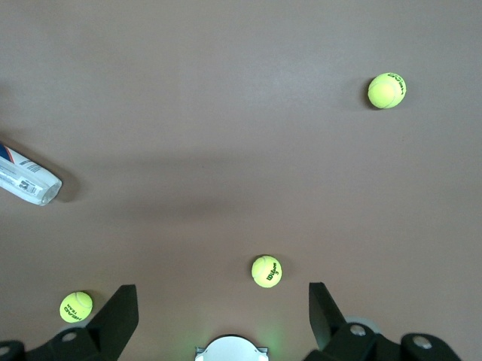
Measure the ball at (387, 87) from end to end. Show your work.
Real size ≈ 6.4 cm
Edges: (387, 73), (387, 107)
Apparent size = 107 - 73 = 34 px
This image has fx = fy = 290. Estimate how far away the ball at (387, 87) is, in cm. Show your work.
Depth = focal length * real size / apparent size = 290 * 6.4 / 34 = 54.6 cm
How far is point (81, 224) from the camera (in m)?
0.680
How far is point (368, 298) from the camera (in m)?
0.711
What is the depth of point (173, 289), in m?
0.715
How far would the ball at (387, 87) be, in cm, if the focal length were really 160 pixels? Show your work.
Depth = focal length * real size / apparent size = 160 * 6.4 / 34 = 30.1 cm
